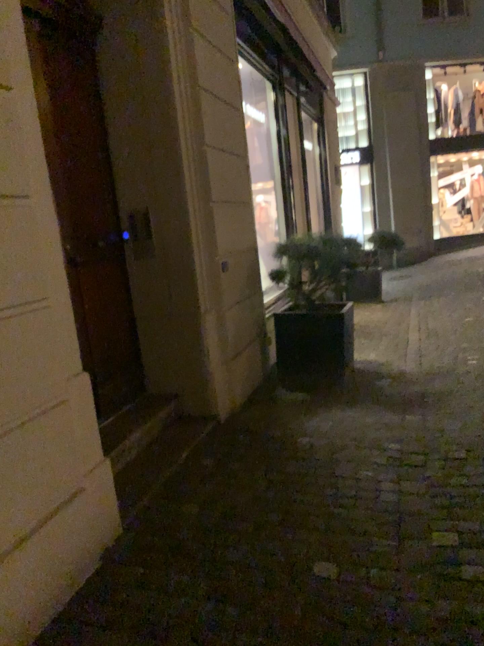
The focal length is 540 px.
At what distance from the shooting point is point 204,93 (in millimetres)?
3838

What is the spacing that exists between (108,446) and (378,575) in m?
1.64

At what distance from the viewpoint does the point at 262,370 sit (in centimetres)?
470

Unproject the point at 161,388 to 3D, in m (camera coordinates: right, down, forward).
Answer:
(-0.56, 0.52, 3.83)

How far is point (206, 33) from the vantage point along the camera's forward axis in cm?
389

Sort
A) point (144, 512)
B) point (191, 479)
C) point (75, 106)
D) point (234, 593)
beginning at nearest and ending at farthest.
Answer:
point (234, 593) → point (144, 512) → point (191, 479) → point (75, 106)

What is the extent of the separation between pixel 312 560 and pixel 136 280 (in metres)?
2.30

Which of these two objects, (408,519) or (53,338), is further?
(408,519)

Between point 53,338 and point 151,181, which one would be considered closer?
point 53,338

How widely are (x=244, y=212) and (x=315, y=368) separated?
147cm

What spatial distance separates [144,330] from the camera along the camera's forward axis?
383cm

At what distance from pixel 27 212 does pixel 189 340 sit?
6.30 feet

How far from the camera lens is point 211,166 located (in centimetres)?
393

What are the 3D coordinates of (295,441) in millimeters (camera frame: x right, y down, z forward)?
(330, 768, 3301)

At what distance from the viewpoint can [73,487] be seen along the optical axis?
83.3 inches

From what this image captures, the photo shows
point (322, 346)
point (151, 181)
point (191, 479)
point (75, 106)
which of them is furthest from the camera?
point (322, 346)

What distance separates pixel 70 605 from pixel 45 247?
133 cm

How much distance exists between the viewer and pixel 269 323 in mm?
4699

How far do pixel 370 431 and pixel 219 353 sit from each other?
46.0 inches

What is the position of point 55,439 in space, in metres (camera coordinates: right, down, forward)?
(-0.69, 0.46, 2.02)

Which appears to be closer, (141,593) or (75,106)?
(141,593)

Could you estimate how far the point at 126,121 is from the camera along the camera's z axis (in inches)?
141

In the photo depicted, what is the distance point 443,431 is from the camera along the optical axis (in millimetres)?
3234
